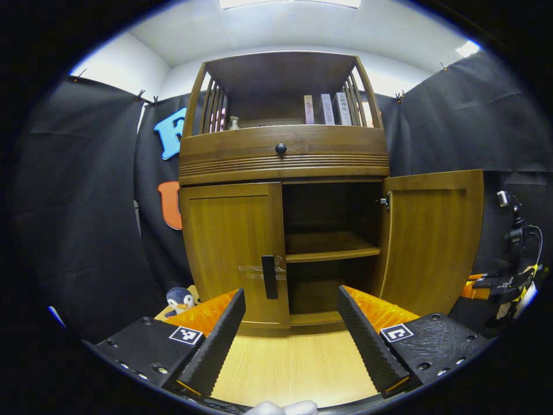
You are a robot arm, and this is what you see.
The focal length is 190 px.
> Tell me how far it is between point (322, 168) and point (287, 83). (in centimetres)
53.6 cm
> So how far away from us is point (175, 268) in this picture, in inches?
36.1 in
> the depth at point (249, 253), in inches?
16.9 in
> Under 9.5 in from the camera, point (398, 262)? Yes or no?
no
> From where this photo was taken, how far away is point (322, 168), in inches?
15.9 in
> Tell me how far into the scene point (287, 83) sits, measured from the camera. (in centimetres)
61.3 cm
